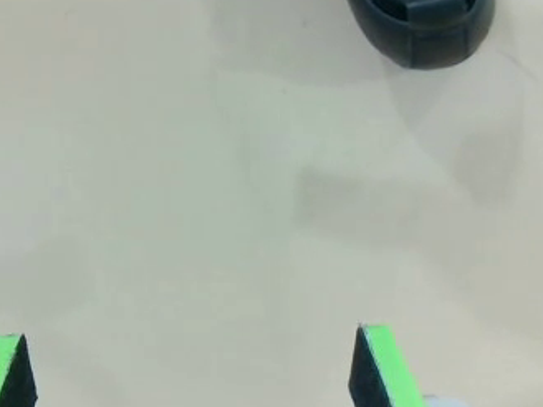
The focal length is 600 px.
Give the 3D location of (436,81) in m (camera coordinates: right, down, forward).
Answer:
(0.093, -0.066, 0.323)

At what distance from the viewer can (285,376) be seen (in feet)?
1.22

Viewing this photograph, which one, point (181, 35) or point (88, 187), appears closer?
point (181, 35)

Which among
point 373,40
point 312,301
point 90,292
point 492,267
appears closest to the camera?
point 373,40

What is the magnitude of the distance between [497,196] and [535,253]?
4.1 cm

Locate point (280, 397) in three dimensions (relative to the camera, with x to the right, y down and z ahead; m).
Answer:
(0.008, 0.125, 0.374)

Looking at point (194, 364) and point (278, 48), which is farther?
point (194, 364)

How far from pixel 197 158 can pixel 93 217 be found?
3.30 inches

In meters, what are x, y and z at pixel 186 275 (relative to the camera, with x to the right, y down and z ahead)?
(-0.053, 0.046, 0.374)

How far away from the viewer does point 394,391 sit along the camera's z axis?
11.4 cm

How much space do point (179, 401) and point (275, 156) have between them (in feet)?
0.58

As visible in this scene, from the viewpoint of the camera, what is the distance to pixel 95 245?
1.265 ft

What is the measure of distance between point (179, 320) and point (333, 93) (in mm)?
172

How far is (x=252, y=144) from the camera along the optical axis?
0.35 meters

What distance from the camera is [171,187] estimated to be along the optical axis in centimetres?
36.6

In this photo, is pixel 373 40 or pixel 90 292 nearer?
pixel 373 40

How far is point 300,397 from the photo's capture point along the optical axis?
0.37 m

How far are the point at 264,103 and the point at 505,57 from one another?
0.14 m

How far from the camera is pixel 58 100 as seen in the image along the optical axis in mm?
374

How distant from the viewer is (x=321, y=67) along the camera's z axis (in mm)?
335

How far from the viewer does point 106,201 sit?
0.38m

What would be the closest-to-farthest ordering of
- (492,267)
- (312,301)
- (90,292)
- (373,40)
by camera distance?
(373,40) < (492,267) < (312,301) < (90,292)

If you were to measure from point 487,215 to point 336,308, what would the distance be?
0.10m
